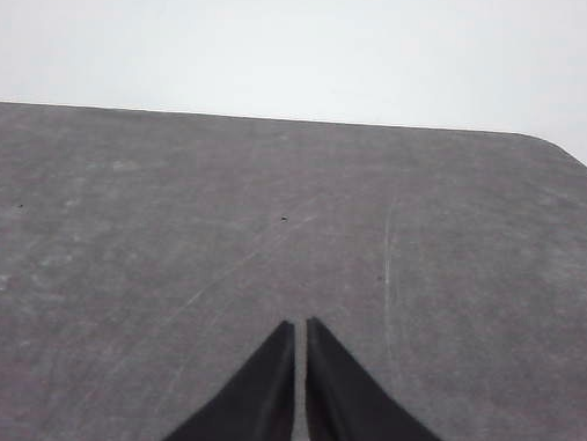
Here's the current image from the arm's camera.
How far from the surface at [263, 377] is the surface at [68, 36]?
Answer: About 68.5 cm.
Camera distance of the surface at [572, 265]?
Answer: It's about 43.6 cm away.
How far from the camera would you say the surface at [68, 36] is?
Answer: It's roughly 66.4 cm from the lens.
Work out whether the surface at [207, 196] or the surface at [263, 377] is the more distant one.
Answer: The farther one is the surface at [207, 196].
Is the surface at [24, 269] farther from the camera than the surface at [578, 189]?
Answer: no
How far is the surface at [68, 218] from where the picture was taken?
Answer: The depth is 44.4 cm.
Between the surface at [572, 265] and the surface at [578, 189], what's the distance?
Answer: 18.7 cm or so.
